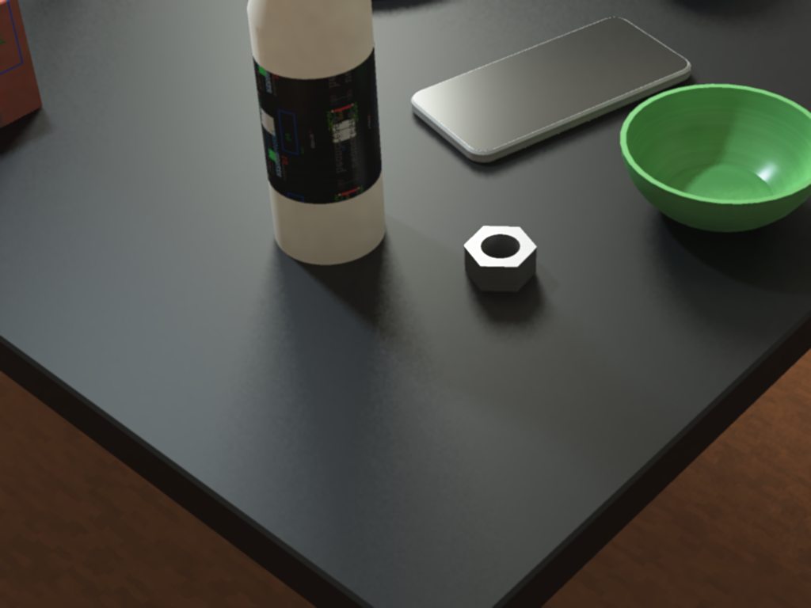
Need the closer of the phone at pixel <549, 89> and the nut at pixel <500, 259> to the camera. the nut
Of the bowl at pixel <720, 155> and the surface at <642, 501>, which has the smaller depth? the surface at <642, 501>
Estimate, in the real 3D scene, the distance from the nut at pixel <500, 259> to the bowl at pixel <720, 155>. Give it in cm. 16.0 cm
